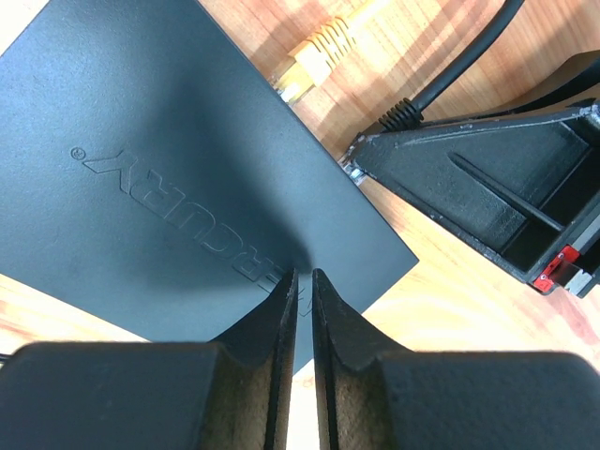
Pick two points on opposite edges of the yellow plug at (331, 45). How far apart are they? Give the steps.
Physical size ≈ 1.1 cm
Endpoints: (317, 31), (342, 56)
Apparent size = √((342 − 317)² + (56 − 31)²) = 35 px
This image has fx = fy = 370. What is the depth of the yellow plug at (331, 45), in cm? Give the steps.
Distance = focal length × physical size / apparent size = 370 × 1.1 / 35 = 11.6 cm
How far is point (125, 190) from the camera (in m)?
0.109
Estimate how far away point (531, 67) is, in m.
0.172
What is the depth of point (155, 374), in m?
0.031
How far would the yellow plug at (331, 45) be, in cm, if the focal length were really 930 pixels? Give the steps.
Distance = focal length × physical size / apparent size = 930 × 1.1 / 35 = 29.2 cm
